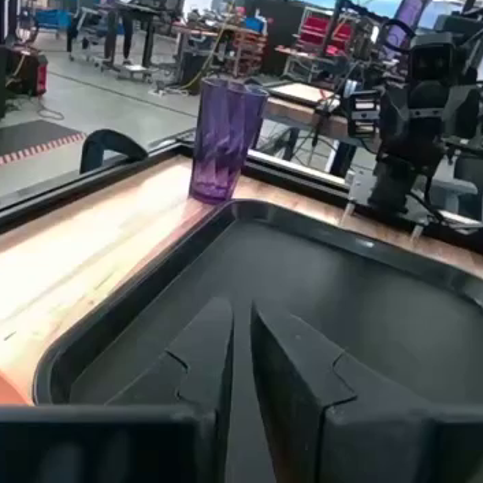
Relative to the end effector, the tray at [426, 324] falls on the right.
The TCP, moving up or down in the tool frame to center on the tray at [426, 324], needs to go 7.1 in down.
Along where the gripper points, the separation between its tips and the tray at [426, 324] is 11.8 in.
